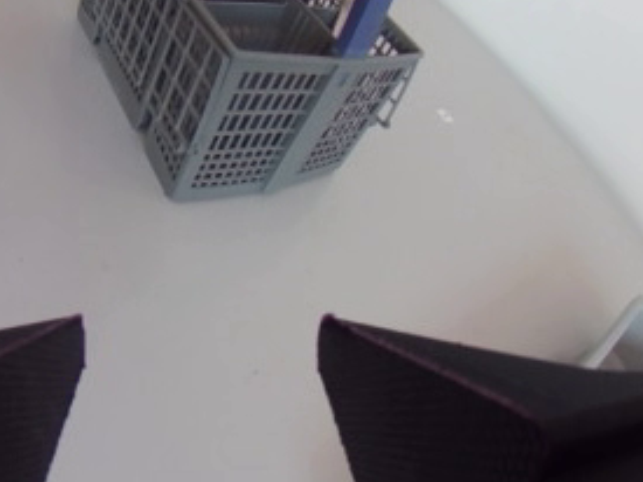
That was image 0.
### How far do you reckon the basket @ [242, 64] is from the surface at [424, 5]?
Approximately 60.6 centimeters.

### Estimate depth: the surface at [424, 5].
Approximately 74.5 centimeters.

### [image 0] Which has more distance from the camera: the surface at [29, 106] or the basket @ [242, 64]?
The surface at [29, 106].

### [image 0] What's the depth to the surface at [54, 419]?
Approximately 9.2 centimeters.

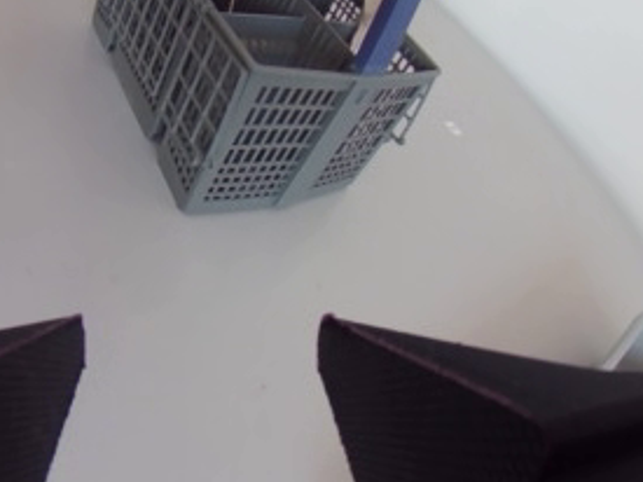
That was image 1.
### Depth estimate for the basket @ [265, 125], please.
Approximately 27.3 centimeters.

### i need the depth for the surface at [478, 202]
Approximately 48.3 centimeters.

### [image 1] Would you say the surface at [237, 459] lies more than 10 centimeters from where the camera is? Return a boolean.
True

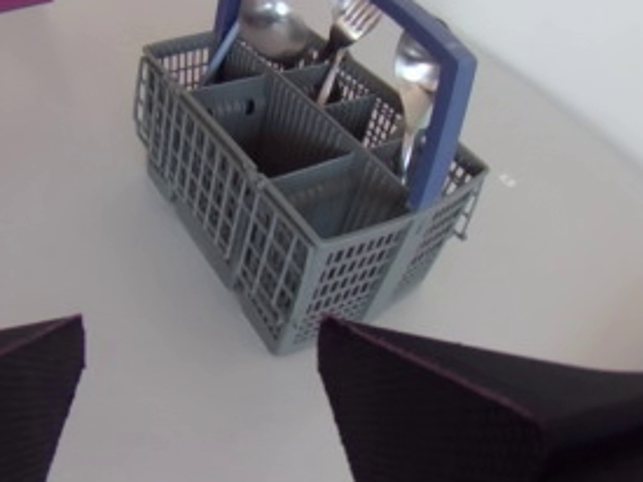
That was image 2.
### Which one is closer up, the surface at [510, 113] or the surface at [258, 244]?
The surface at [258, 244].

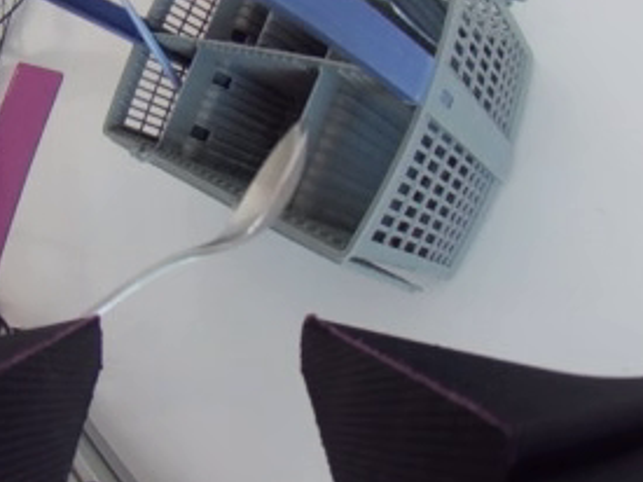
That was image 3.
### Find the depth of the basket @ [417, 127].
Approximately 19.7 centimeters.

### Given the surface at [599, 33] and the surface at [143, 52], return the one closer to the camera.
The surface at [599, 33].

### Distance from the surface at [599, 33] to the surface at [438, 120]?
Approximately 15.0 centimeters.

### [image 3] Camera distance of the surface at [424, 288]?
Approximately 30.7 centimeters.

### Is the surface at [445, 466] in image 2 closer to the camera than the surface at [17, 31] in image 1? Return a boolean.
True

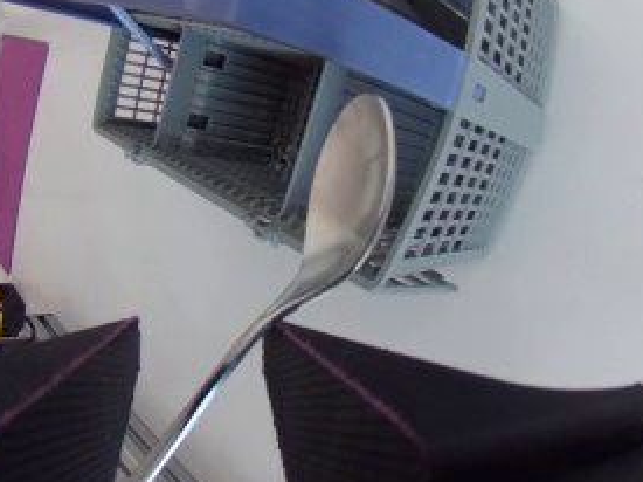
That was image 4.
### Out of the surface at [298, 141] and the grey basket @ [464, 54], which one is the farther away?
The surface at [298, 141].

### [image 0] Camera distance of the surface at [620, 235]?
Approximately 60.7 centimeters.

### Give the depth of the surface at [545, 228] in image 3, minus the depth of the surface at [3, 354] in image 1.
20.1 centimeters.

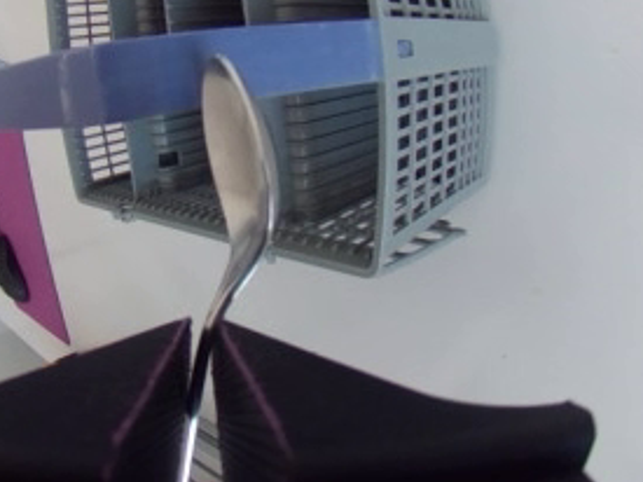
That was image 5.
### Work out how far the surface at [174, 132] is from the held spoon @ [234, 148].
Approximately 19.5 centimeters.

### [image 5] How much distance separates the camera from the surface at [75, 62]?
Approximately 9.4 centimeters.

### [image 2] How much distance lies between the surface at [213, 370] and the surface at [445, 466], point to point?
Approximately 27.5 centimeters.

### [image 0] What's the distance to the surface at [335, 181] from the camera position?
Approximately 39.8 centimeters.

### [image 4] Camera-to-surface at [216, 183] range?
Approximately 24.3 centimeters.

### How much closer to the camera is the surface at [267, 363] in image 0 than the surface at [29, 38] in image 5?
25.9 centimeters.

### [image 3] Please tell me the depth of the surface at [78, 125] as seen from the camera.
Approximately 60.2 centimeters.

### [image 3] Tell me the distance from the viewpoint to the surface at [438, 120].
Approximately 20.3 centimeters.

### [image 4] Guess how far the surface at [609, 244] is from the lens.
Approximately 23.5 centimeters.

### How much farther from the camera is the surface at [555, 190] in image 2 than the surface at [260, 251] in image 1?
23.8 centimeters.

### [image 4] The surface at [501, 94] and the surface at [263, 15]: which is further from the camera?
The surface at [501, 94].

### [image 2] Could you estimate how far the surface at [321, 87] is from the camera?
Approximately 40.7 centimeters.

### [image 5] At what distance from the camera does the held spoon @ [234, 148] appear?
Approximately 10.2 centimeters.

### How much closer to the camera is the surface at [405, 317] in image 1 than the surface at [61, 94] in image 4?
22.6 centimeters.

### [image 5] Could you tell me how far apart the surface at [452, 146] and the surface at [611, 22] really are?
Approximately 9.7 centimeters.

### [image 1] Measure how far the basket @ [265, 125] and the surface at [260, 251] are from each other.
Approximately 8.6 centimeters.

